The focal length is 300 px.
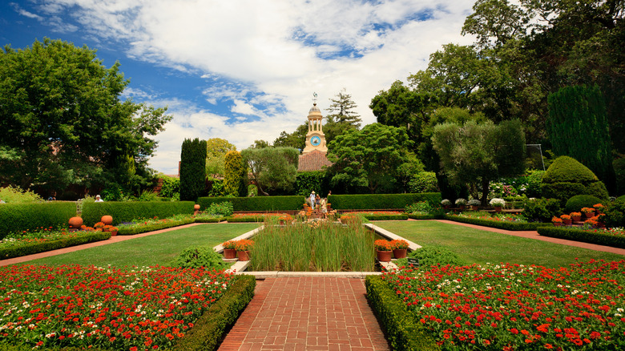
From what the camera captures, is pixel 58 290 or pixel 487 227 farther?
pixel 487 227

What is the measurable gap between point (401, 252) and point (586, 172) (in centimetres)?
1174

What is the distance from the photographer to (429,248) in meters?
5.74

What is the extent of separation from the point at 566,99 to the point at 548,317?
23072mm

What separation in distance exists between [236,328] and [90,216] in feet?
41.2

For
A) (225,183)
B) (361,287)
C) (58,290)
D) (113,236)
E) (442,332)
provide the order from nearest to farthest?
(442,332) < (58,290) < (361,287) < (113,236) < (225,183)

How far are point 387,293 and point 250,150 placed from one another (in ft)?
71.4

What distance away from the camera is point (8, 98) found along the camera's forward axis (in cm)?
1569

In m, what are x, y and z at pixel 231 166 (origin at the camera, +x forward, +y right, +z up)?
(23.97, -6.50, 0.74)

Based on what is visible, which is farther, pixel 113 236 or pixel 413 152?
pixel 413 152

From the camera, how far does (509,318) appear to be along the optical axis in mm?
2928

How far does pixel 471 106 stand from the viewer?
1073 inches

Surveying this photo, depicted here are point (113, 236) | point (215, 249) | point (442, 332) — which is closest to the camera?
point (442, 332)

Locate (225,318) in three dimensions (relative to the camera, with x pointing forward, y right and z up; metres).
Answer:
(3.51, -1.02, -1.67)

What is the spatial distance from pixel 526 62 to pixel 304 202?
67.3 feet

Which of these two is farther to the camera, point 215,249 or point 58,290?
point 215,249

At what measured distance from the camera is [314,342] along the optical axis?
3297mm

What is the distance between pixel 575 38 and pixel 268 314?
28.1 meters

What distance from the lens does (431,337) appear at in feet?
9.29

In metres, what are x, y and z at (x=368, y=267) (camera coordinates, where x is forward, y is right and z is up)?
(6.42, 1.19, -1.96)

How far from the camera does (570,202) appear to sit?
12273mm

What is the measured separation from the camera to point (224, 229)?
1356 centimetres

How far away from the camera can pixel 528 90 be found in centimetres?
2319
